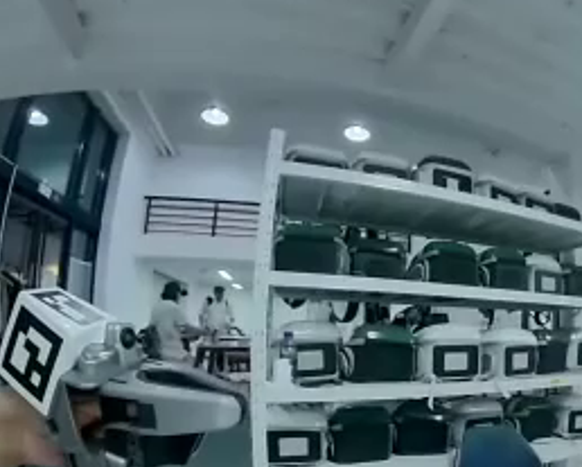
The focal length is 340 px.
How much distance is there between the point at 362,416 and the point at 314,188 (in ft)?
3.302

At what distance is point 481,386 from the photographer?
1.179 metres

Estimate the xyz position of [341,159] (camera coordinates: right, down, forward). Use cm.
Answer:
(23.2, -36.6, 171.0)

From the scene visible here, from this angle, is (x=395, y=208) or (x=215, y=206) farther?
(x=215, y=206)

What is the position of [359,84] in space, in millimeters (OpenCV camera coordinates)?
(367, -922, 2101)

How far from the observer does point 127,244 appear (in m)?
7.591

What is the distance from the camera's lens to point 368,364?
130.0 centimetres

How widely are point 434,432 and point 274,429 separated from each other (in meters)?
0.743

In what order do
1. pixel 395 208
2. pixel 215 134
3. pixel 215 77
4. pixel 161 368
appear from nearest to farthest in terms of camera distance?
1. pixel 161 368
2. pixel 395 208
3. pixel 215 77
4. pixel 215 134

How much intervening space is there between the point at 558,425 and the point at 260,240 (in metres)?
1.861

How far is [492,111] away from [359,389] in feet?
6.754

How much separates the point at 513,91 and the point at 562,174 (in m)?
0.772

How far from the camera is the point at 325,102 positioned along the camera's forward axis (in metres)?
2.267

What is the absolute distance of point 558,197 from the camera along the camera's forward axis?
2.120 meters

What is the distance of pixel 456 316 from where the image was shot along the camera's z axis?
2304 millimetres

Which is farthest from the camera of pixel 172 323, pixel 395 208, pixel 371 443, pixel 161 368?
pixel 172 323

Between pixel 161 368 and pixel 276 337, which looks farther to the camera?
pixel 276 337

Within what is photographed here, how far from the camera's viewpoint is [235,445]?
2499mm

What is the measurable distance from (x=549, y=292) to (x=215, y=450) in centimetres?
263.0

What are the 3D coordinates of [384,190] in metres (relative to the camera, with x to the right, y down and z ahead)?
(0.375, -0.188, 1.419)

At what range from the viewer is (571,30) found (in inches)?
56.11

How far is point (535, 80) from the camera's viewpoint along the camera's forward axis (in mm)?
1869

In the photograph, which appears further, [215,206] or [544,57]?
[215,206]
